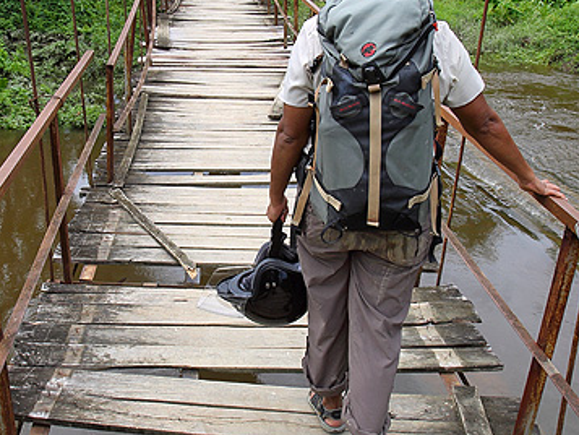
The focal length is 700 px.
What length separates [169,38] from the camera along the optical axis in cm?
756

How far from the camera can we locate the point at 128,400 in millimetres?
2410

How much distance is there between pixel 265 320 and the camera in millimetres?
2075

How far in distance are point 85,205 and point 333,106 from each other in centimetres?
255

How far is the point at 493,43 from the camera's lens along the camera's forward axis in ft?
46.3

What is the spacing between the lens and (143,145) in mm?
4797

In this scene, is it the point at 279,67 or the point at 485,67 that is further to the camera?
the point at 485,67

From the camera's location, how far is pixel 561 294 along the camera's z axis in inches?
78.6

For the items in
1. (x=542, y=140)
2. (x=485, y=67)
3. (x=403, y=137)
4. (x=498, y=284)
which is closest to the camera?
(x=403, y=137)

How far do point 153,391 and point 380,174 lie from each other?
1283 mm

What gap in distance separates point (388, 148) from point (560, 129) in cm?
896

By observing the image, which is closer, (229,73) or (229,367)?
(229,367)

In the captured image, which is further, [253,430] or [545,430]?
[545,430]

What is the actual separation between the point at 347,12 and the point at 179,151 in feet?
10.6

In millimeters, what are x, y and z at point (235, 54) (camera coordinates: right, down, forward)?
(-578, -1722, 7190)

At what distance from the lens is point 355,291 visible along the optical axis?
1876 millimetres

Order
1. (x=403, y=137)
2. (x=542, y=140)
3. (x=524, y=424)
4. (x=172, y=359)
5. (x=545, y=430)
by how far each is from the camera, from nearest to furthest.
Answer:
(x=403, y=137), (x=524, y=424), (x=172, y=359), (x=545, y=430), (x=542, y=140)

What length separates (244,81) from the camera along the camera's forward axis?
6.32 m

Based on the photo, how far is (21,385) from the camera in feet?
7.89

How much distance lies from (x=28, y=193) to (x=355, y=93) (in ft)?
20.3

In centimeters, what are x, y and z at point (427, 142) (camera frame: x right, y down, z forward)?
(32, -18, 166)

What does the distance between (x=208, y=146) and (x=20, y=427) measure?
2647mm

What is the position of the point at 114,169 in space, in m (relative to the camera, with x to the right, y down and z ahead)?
(-1.12, -0.31, 4.32)
